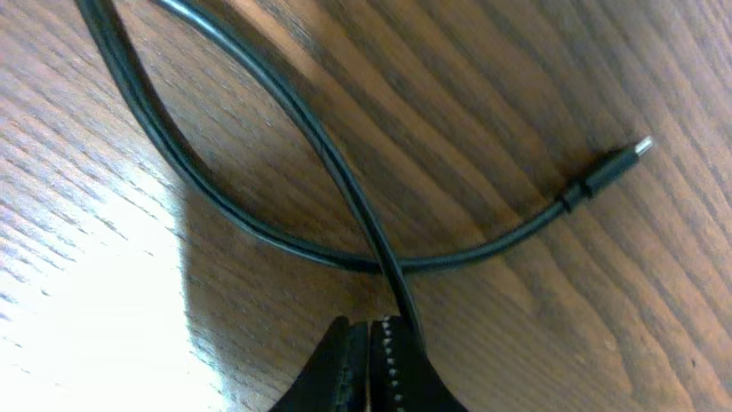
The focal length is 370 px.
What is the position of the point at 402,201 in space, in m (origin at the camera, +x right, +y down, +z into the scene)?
(0.009, -0.001, 0.101)

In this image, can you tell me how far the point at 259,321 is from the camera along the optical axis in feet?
0.320

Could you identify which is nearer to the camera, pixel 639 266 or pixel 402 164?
pixel 402 164

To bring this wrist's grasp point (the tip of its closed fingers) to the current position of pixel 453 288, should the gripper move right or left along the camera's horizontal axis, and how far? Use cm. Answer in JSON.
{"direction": "right", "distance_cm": 2.6}

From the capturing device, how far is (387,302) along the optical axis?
0.346 ft

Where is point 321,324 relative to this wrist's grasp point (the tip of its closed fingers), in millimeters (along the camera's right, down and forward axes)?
(-12, -1, 7)

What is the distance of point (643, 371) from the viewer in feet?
0.454

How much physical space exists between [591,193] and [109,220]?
128 mm

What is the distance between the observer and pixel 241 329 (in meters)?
0.097

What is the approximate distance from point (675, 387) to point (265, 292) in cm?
16.2

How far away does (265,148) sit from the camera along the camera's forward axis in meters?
0.090

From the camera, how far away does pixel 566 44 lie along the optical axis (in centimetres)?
10.5

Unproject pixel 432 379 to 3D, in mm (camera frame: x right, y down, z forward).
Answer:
(11, 30, 64)

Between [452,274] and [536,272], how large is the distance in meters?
0.030

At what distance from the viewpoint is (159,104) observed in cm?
8.2

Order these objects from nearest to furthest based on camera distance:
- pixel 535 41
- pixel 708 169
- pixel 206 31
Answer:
pixel 206 31 < pixel 535 41 < pixel 708 169

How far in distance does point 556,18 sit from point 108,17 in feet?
0.361

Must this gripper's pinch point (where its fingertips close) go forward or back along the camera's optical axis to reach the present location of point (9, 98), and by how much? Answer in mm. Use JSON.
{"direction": "back", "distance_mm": 20}

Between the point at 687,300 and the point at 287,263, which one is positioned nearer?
the point at 287,263

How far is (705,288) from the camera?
138 millimetres

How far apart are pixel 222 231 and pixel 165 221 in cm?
1.3

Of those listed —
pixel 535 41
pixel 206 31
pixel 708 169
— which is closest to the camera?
pixel 206 31

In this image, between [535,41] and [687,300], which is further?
[687,300]

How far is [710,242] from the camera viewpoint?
134 mm

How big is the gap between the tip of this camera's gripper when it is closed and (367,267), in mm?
18

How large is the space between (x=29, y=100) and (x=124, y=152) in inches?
0.78

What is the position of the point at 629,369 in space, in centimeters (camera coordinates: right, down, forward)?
(9.7, 6.0, 13.6)
